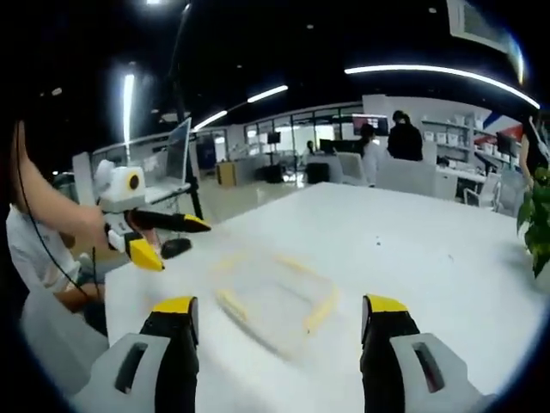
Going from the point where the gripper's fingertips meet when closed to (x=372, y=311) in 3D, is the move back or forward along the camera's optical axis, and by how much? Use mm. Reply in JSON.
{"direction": "back", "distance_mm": 48}

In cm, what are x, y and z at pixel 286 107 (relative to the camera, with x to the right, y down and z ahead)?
(26.5, -330.1, 509.6)

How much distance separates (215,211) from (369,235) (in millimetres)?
2997

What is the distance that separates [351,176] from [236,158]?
3.92 metres

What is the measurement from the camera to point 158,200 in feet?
1.73

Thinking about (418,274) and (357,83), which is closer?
(418,274)

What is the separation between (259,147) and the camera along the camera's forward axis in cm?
512.3

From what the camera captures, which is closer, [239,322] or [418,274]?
[239,322]

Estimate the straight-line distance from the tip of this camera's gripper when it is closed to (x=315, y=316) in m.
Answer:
0.16

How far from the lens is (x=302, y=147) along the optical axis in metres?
5.30

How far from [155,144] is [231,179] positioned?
2.63 meters

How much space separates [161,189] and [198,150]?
4.90 m

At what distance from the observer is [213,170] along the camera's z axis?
5136 millimetres

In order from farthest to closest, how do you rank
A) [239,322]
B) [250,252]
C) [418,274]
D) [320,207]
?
[320,207]
[250,252]
[418,274]
[239,322]

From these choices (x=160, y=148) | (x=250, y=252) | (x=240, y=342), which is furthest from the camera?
(x=160, y=148)

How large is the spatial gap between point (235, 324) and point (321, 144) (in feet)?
16.18

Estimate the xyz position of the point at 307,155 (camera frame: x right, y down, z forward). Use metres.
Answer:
(0.748, -1.470, 4.506)

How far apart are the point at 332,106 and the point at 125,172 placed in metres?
5.78

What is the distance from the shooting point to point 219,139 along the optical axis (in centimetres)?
506.5

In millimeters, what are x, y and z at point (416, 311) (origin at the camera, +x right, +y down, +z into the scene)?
(225, 162, 198)

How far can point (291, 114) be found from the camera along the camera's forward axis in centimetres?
515.8

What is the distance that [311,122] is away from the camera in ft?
16.71

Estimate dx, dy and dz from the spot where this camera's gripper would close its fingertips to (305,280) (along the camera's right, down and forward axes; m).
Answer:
(0.040, 0.075, 0.199)

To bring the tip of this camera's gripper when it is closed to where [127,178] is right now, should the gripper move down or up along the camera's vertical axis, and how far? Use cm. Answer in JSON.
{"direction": "up", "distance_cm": 10.3}

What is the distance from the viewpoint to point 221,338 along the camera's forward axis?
211 mm

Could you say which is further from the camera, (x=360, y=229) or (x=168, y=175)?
(x=168, y=175)

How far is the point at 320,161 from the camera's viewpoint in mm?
4162
